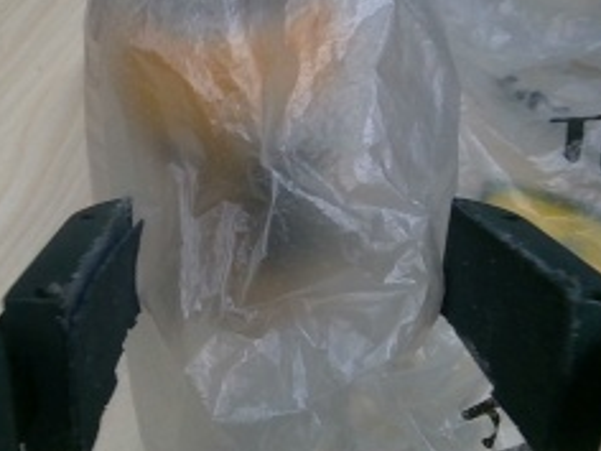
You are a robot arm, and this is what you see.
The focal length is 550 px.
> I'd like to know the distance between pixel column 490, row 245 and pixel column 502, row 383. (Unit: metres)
Around 0.021 metres.
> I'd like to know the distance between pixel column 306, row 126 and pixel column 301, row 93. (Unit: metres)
Around 0.005 metres.
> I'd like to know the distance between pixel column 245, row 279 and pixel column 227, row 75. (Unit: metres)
Around 0.033 metres.
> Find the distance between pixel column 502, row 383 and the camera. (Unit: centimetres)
Roughly 8.7 centimetres from the viewpoint.
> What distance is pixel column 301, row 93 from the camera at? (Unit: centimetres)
8.7 centimetres.
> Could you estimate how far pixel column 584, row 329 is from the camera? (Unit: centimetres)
7.3 centimetres or so.
